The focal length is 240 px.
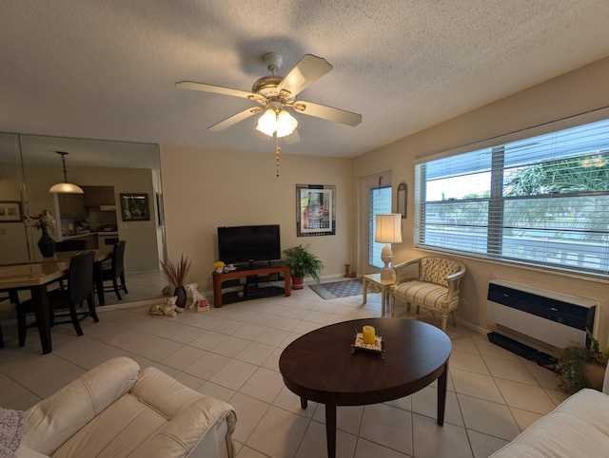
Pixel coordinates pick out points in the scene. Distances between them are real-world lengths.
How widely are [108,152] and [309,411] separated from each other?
13.6ft

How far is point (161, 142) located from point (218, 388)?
3.30 meters

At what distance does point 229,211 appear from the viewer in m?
4.10

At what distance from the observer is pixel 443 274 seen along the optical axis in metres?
2.95

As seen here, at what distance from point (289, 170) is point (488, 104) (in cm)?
288

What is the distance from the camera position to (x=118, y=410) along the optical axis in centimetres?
116

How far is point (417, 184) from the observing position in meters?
3.37

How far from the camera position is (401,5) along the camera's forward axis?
4.14 ft

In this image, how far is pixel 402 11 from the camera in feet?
4.27

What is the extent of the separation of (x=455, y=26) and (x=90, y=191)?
4.61 m

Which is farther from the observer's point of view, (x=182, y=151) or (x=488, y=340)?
(x=182, y=151)

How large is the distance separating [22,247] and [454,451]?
16.5 feet

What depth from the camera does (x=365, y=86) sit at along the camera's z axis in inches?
81.2

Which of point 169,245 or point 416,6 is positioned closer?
point 416,6

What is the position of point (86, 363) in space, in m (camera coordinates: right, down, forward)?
(-2.05, 1.26, 2.27)

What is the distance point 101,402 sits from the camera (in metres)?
1.15

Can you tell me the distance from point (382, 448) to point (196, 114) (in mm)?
3158

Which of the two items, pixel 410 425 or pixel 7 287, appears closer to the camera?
pixel 410 425

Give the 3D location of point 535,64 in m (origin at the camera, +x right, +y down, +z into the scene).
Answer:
(1.71, -1.22, 1.80)

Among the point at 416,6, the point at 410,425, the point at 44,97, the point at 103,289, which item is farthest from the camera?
the point at 103,289

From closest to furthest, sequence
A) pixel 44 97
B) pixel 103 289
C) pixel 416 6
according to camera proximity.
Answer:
pixel 416 6 → pixel 44 97 → pixel 103 289

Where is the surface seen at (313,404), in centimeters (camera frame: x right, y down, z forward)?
(7, 128, 176)

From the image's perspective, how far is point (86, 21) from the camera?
1.32m
